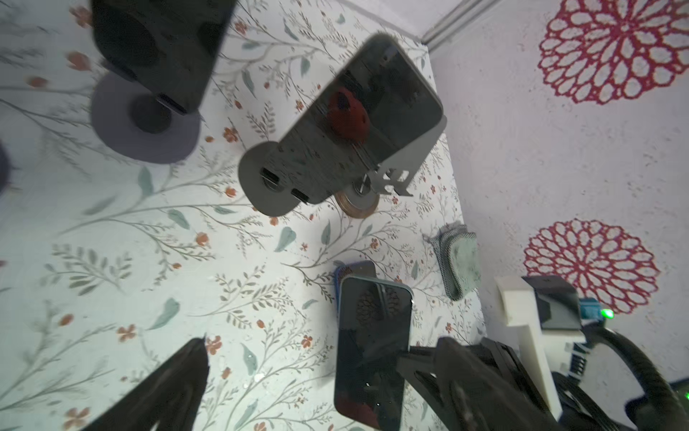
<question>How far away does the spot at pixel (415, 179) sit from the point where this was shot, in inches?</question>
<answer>16.9in</answer>
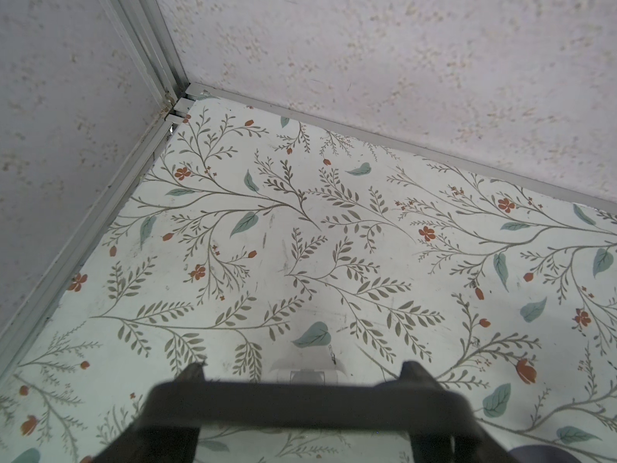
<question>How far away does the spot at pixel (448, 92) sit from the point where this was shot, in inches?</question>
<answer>9.5in</answer>
